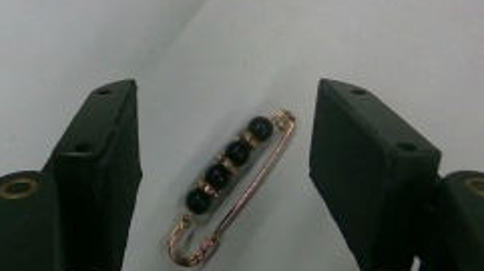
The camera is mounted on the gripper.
<question>What's the span of the beaded pin at <242, 149> along its longest direction?</question>
<answer>Estimated 0.055 m.</answer>
<question>Tell me how wide the beaded pin at <242, 149> is.</question>
<answer>Close to 0.016 m.</answer>
<question>So how far away from us is the beaded pin at <242, 149> in this picture?</question>
<answer>That's 0.129 m.</answer>
